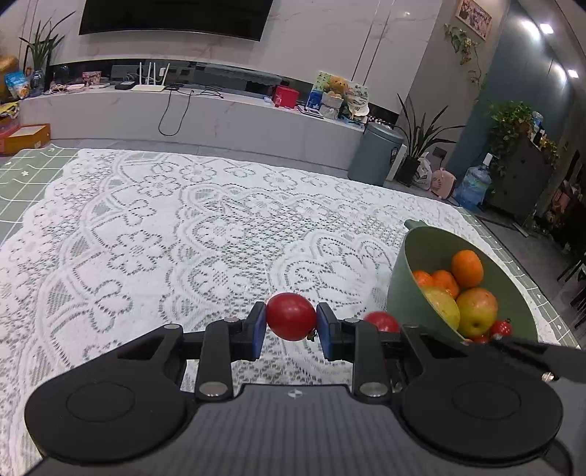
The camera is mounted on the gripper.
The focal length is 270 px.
Depth of the surface at (475, 186) from the viewer (m)?
2.10 m
Is the surface at (252, 78) more than 0.9 m from where the picture was taken?
yes
Depth to the surface at (302, 24), please. Report lengths in m.
1.34 m
Estimate the distance from the camera to the surface at (338, 20). Report lengths in m.
1.36 m
Could you figure out which of the surface at (400, 284) and the surface at (331, 52) is farther away?
the surface at (331, 52)
The surface at (400, 284) from the surface at (252, 78), distance (m)?
1.81 m
Distance of the surface at (492, 193) from the lens (m)?
2.25 m
